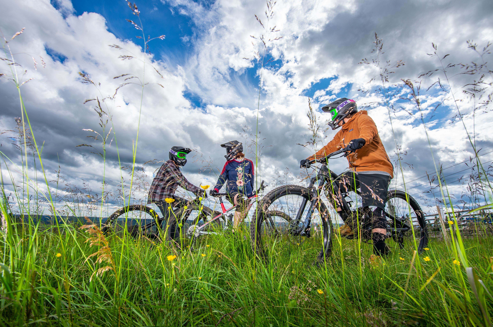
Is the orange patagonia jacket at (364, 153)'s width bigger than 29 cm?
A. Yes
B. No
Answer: A
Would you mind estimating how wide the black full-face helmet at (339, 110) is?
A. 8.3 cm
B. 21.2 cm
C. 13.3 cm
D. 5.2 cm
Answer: B
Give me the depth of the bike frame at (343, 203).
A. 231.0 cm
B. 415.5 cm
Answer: A
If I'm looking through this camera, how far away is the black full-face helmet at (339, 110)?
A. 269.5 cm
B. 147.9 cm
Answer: A
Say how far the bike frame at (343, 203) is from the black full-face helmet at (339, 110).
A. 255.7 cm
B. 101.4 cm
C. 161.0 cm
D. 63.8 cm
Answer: B
